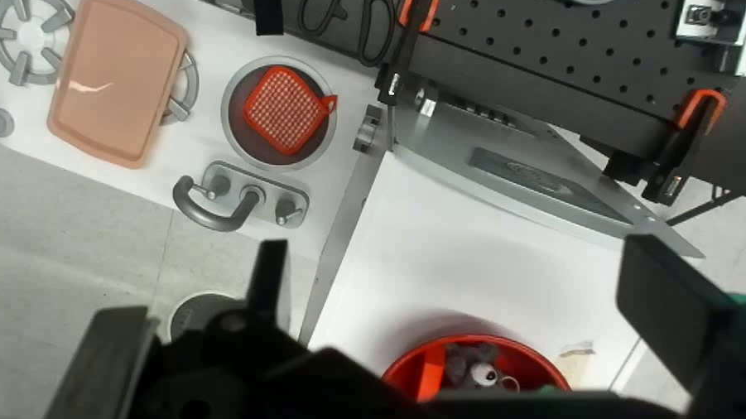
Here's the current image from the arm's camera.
Can you estimate how long the pink tray is? Reply in plain English.
The longest side of the pink tray is approximately 22.7 centimeters.
the pink tray how wide
Reply in plain English.
To fit around the pink tray, the fingers should spread 15.4 centimeters.
What depth would a depth sensor at the camera report for the pink tray? Reply in plain English.
The pink tray is at a depth of 84.1 centimeters.
i need the depth for the grey faucet
Reply in plain English.
The depth of the grey faucet is 76.1 centimeters.
Need to know the nearer one: the sink or the bowl. Reply in plain English.
Between the sink and the bowl, the one closer to the camera is the bowl.
